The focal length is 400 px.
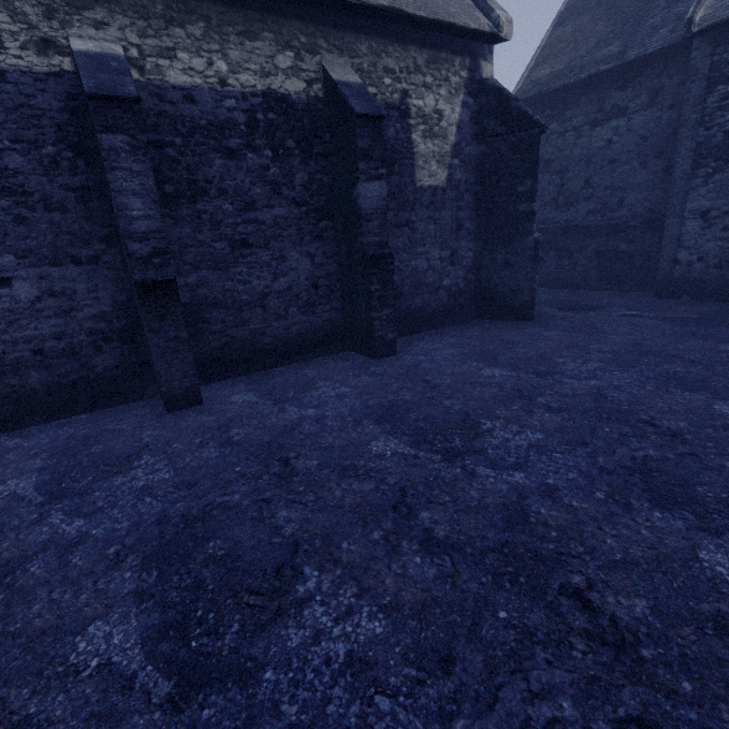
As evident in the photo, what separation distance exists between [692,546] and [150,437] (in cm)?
650

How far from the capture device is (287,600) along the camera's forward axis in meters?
2.98

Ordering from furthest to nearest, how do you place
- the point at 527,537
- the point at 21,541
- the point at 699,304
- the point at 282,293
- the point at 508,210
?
the point at 699,304 > the point at 508,210 > the point at 282,293 > the point at 21,541 > the point at 527,537

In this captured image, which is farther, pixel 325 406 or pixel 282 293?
pixel 282 293

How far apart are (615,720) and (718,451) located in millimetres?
3630

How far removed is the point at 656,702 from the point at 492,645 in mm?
866

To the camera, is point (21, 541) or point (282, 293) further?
point (282, 293)

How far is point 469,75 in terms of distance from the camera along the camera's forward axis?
10.1m

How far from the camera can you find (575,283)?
15.8 metres

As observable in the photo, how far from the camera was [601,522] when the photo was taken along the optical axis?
3.56 m

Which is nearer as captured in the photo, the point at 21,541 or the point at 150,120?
the point at 21,541

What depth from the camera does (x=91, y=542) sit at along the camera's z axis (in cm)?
376

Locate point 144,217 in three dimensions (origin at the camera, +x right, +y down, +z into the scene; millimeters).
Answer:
(-3399, -2258, 6092)

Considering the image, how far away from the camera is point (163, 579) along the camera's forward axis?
10.7 feet

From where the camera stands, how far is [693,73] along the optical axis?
1119 cm

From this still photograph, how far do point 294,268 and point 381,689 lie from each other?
7657 mm

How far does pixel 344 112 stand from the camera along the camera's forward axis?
308 inches

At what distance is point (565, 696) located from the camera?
2.25m

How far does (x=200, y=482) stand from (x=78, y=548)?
1.28 meters

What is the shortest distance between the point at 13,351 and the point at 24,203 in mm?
2332

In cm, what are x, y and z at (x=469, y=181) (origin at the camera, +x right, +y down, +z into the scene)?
(278, -486, 1078)

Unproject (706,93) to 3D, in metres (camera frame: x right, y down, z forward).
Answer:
(9.15, -7.25, 11.08)

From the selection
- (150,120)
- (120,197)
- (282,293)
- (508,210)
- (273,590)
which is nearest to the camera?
(273,590)
